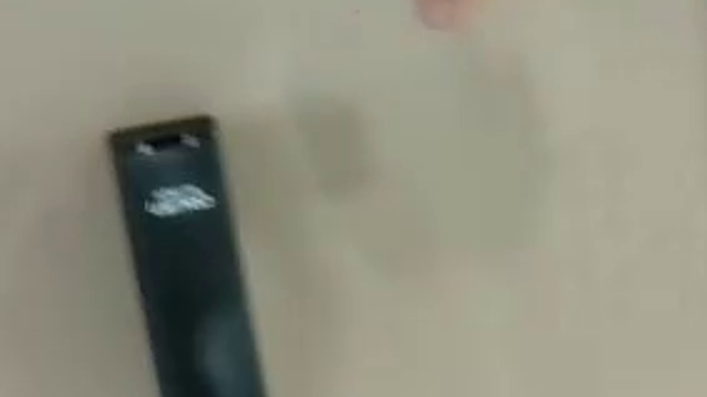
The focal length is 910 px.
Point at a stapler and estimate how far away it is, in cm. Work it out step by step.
Position in the image: (196, 355)
Edge pixels: (148, 336), (251, 315)
Span in pixels = sqrt((251 - 148)^2 + (336 - 315)^2) = 105 px
Physical span: about 2.9 cm
Distance = focal length * physical span / span in pixels = 910 * 2.9 / 105 = 25.1 cm
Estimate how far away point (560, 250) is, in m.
0.308
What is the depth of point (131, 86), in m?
0.266
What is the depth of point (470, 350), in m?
0.313
